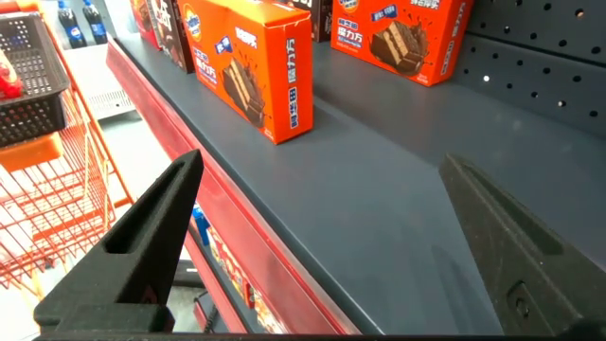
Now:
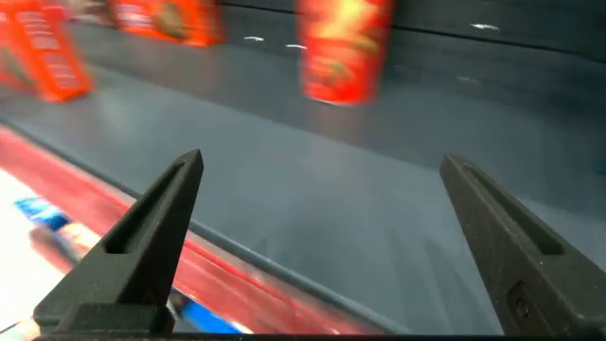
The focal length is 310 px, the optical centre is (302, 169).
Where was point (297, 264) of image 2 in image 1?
out of view
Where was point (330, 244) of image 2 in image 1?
out of view
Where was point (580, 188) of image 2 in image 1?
out of view
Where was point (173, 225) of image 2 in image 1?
on the gripper
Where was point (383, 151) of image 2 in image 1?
out of view
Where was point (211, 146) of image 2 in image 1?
hidden
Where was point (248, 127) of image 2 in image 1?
hidden
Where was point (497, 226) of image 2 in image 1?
on the gripper
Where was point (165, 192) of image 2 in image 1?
on the gripper
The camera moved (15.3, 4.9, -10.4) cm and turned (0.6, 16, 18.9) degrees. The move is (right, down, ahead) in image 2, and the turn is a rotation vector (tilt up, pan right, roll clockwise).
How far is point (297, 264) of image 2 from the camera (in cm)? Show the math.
Match in image 1: out of view, so can't triangulate
Depth ≈ 19.4 cm
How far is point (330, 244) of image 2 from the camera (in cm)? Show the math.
Match in image 1: out of view, so can't triangulate
Depth ≈ 20.5 cm
